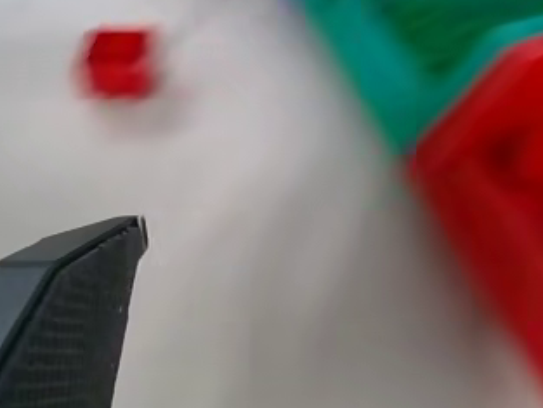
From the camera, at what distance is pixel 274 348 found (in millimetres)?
260

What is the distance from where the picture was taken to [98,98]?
0.34 m

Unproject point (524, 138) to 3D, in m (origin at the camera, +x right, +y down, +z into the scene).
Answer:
(0.098, -0.026, 0.257)

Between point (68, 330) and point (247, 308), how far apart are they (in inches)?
7.76

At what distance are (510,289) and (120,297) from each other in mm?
173

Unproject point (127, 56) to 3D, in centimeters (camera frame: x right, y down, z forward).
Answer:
(-6.8, -7.1, 33.6)

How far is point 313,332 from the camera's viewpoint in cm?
26.2

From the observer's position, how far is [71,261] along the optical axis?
0.08 m

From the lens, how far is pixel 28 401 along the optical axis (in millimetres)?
68

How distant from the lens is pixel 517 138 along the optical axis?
260mm

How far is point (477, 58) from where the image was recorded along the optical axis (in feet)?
0.83

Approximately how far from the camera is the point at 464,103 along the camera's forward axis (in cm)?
25.2

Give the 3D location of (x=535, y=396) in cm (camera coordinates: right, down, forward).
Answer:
(9.3, 6.8, 23.7)

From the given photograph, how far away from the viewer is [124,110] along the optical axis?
0.34m
